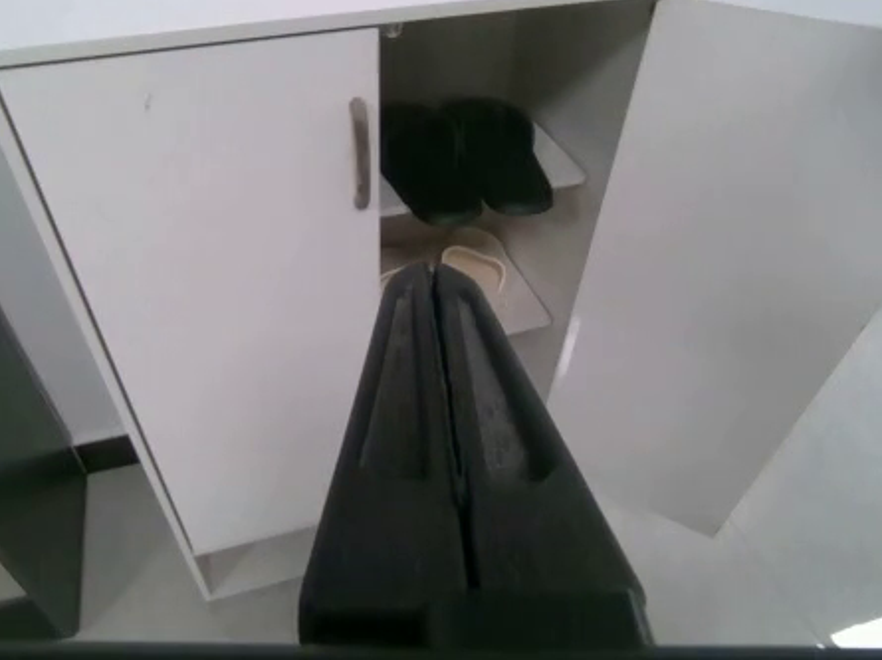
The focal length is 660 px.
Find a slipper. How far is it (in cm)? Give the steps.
Pixel: (502, 171)
Edge pixels: (458, 167), (531, 146)
Size in pixels = √((531 - 458)² + (167 - 146)²) = 76 px
Actual size ≈ 7.7 cm
Depth = focal length · actual size / size in pixels = 660 · 7.7 / 76 = 66.9 cm
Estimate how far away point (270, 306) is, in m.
0.557
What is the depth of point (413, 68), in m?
0.740
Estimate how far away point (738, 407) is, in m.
0.680
